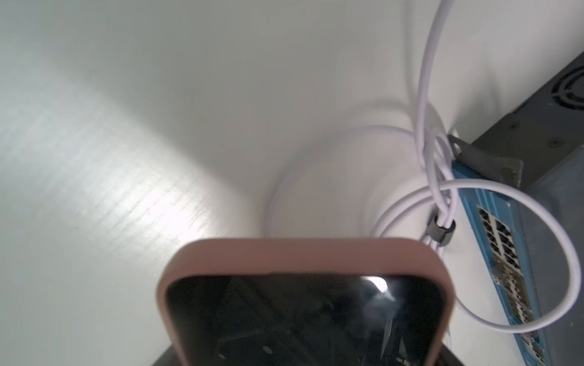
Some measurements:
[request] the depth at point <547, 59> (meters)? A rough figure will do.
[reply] 0.15 m
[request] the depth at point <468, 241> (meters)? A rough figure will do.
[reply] 0.21 m
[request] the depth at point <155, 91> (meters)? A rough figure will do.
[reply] 0.11 m
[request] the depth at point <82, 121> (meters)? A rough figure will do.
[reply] 0.11 m
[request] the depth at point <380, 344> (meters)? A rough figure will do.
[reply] 0.08 m
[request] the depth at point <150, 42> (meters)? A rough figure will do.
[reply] 0.10 m
